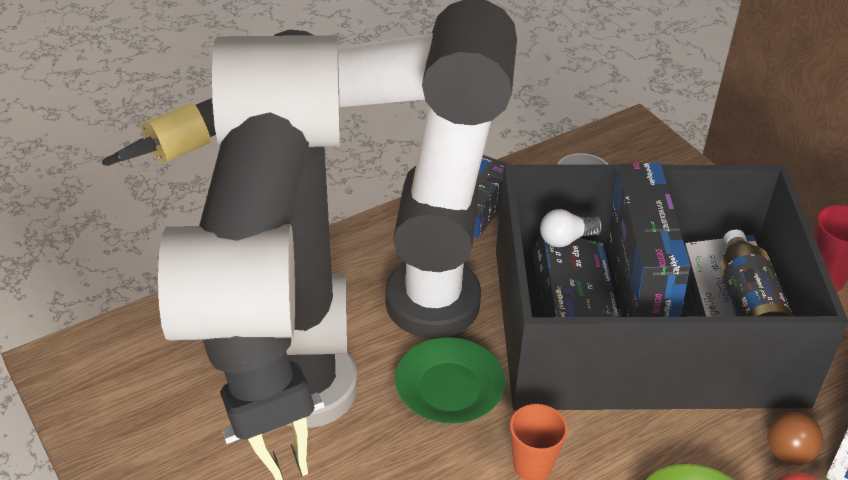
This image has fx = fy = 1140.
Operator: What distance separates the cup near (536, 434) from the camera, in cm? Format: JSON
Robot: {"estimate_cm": 144}
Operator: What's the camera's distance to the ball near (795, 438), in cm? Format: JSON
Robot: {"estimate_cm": 141}
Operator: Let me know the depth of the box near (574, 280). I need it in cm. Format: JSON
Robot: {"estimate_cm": 153}
